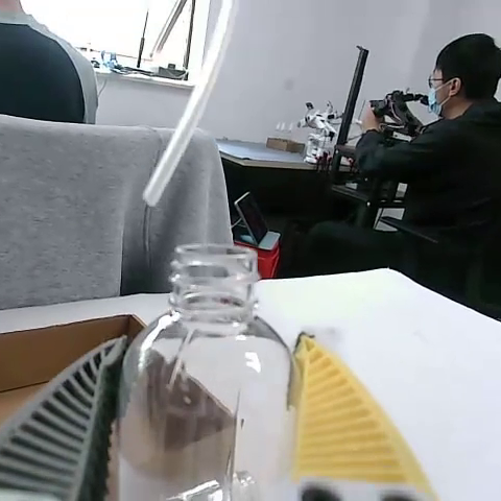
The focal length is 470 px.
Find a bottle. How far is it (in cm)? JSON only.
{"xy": [207, 411], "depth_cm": 10.3}
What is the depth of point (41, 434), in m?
0.09
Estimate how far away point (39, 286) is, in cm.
53.3
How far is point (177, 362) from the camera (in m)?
0.10
